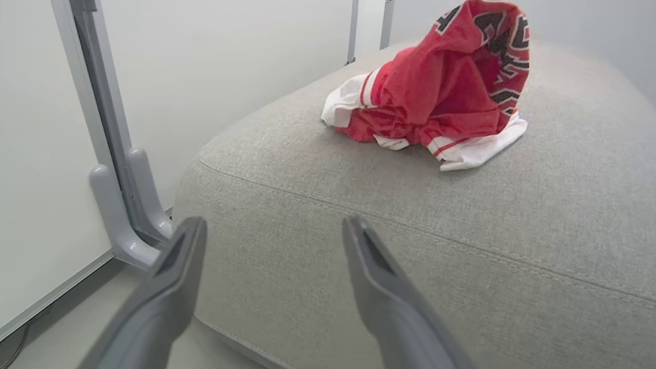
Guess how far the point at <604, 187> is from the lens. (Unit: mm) That's 314 mm.
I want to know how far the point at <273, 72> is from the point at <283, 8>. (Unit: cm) Looks like 16.2 cm.
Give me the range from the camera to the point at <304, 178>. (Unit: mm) Estimated at 345 mm.
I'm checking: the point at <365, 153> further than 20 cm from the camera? yes
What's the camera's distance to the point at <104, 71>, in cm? 53.6 cm from the camera.
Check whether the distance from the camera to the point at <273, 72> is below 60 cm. no
